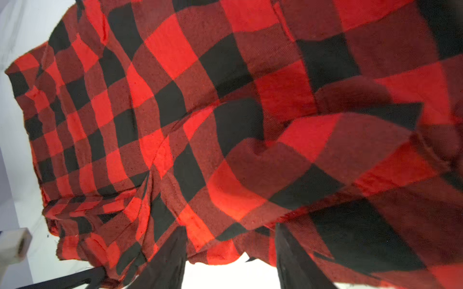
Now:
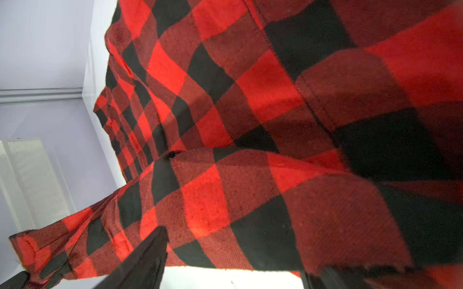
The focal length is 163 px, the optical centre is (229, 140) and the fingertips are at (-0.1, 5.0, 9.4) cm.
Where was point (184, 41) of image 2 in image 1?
[210, 25]
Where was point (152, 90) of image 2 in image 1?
[137, 66]
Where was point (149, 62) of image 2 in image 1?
[152, 32]
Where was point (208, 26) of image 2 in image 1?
[240, 22]
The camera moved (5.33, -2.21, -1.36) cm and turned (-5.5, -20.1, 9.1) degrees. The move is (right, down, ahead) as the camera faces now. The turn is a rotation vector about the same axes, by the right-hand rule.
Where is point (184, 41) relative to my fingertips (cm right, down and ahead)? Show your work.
In image 1: (210, 25)
Lens distortion: small
With the camera's turn undone = (210, 25) rotated by (5.5, 20.1, -9.1) degrees = (247, 0)
Disparity in x = 247 - 184 = 63 px
Pixels from centre = 247 - 229 = 18 px
Depth = (focal length * move right - pixels from centre * move ahead) / disparity = (163 * 5.33 - 18 * (-1.36)) / 63 = (868.79 - (-24.48)) / 63 = 893.27 / 63 = 14.2 cm
Right of the camera ≈ -3.9 cm
Down from the camera ≈ -8.1 cm
From the fingertips = (right, down, depth) - fingertips = (-3.9, -8.1, 14.2) - (-0.1, 5.0, 9.4) = (-3.8, -13.1, 4.8) cm
Would closing now pinch that exact spot? no
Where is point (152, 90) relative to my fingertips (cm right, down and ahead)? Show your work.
In image 1: (137, 66)
Lens distortion: small
With the camera's turn undone = (137, 66) rotated by (5.5, 20.1, -9.1) degrees = (190, 68)
Disparity in x = 190 - 152 = 38 px
Pixels from centre = 190 - 229 = -39 px
Depth = (focal length * move right - pixels from centre * move ahead) / disparity = (163 * 5.33 - (-39) * (-1.36)) / 38 = (868.79 - 53.04) / 38 = 815.75 / 38 = 21.5 cm
Right of the camera ≈ -10.2 cm
Down from the camera ≈ -6.2 cm
From the fingertips = (right, down, depth) - fingertips = (-10.2, -6.2, 21.5) - (-0.1, 5.0, 9.4) = (-10.1, -11.2, 12.1) cm
Would closing now pinch that exact spot? no
